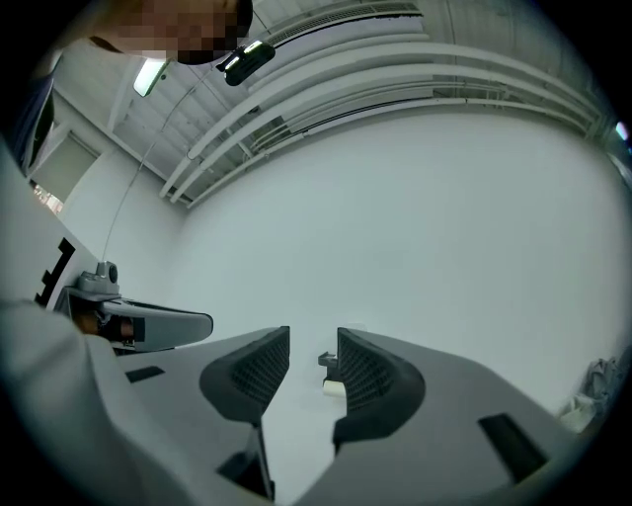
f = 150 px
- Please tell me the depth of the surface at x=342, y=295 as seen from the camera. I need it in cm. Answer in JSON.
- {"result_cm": 50.7}
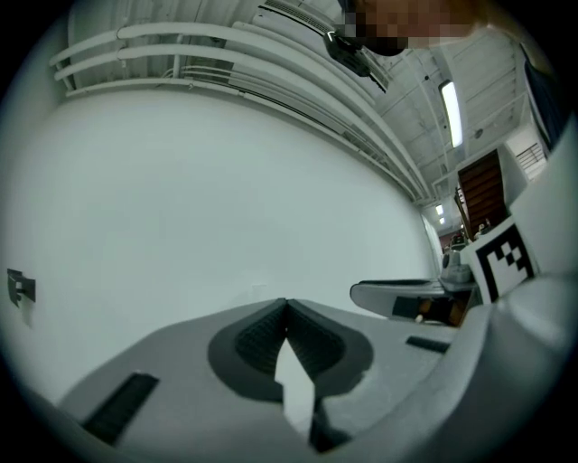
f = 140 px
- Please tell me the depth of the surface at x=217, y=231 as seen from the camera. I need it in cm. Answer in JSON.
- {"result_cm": 47.5}
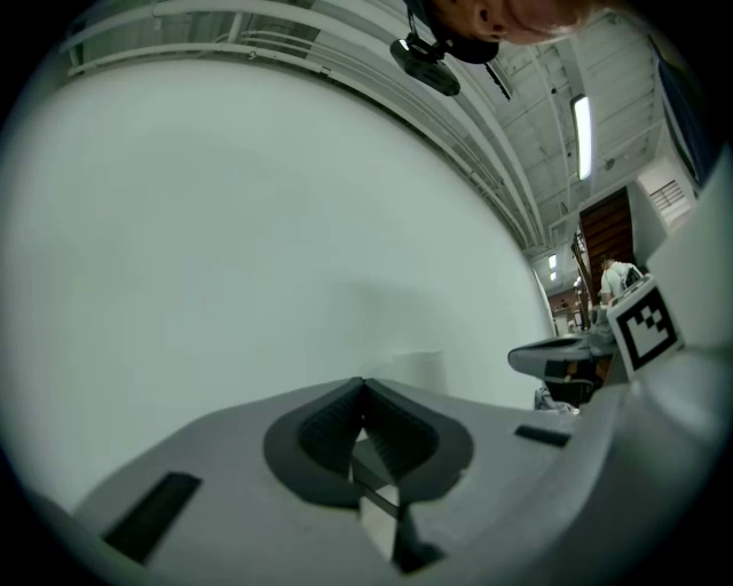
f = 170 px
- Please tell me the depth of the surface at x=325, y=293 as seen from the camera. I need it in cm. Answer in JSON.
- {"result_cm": 22.1}
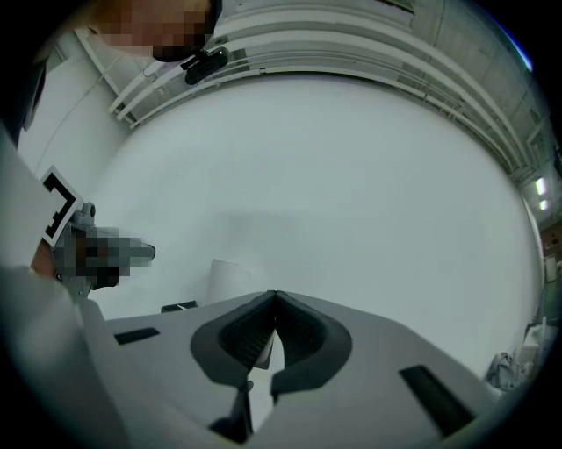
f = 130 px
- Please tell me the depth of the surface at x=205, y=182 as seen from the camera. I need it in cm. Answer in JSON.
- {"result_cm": 33.6}
